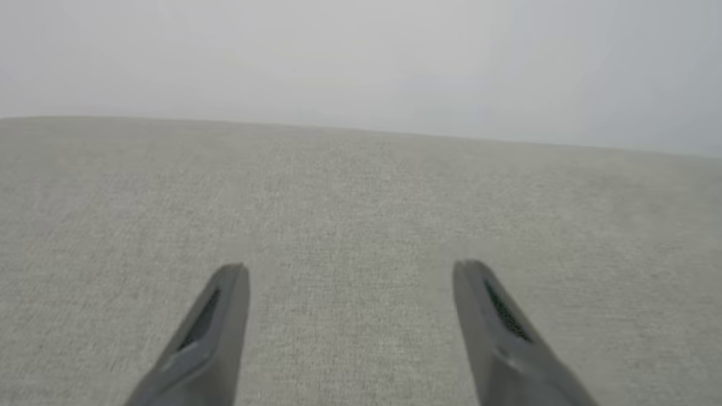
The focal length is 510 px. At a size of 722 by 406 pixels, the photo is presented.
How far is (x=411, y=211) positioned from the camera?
1.119 ft

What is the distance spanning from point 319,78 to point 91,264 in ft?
1.315

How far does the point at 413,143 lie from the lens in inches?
17.58

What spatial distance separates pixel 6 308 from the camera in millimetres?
251

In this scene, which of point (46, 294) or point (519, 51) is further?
point (519, 51)

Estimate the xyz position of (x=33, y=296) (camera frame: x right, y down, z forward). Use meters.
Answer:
(-0.168, 0.048, 0.259)

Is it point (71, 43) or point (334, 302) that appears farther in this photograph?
point (71, 43)

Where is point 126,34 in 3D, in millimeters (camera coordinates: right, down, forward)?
(-270, -194, 581)

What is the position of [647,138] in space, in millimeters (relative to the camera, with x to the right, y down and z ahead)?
(388, -88, 693)

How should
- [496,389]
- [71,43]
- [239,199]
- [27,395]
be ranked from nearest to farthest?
[496,389], [27,395], [239,199], [71,43]

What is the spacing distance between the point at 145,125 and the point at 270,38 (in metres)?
0.205

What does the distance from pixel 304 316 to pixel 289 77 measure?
42.4 centimetres

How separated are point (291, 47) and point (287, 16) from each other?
3.6cm

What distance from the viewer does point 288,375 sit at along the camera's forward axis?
228 mm

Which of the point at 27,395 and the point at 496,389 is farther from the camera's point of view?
the point at 27,395

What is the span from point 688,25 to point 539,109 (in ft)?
0.644

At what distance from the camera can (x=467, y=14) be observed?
23.28 inches

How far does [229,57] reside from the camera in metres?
0.602

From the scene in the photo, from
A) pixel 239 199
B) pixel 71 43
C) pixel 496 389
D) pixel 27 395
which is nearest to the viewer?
pixel 496 389

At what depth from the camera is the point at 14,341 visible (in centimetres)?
23.5

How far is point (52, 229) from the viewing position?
0.307 metres

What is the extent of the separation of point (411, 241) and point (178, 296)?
136 mm

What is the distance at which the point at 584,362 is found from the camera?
0.244 meters
